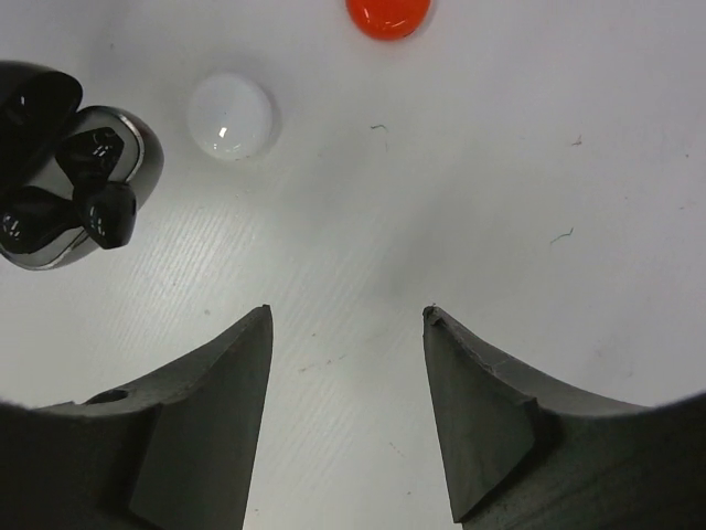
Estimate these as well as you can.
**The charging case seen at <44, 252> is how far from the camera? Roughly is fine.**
About 0.11 m

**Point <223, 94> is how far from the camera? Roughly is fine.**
About 0.25 m

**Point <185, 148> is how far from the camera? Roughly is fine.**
About 0.26 m

